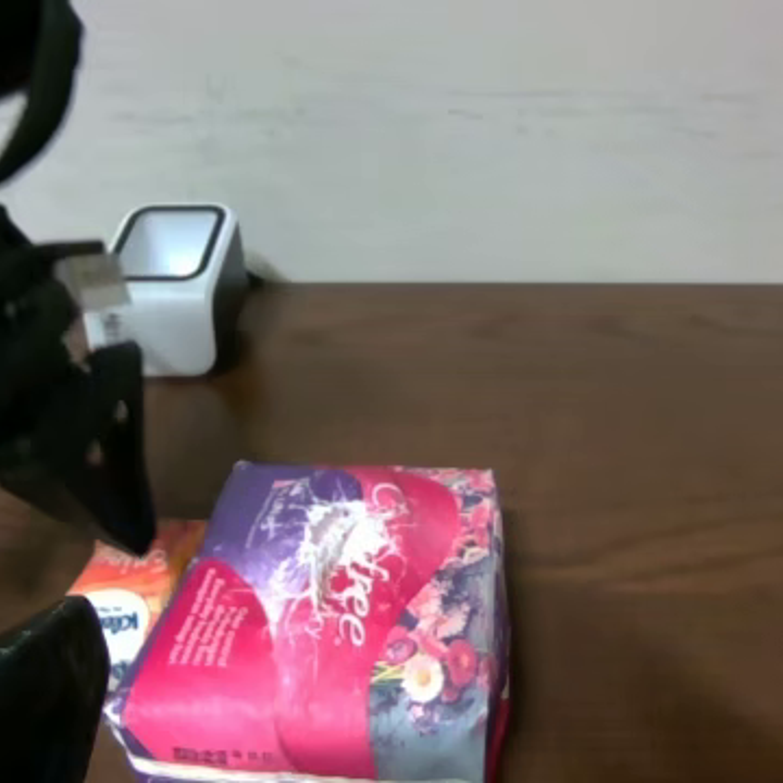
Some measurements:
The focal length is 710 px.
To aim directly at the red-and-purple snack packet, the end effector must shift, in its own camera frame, down.
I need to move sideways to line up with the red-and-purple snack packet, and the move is four centimetres left.
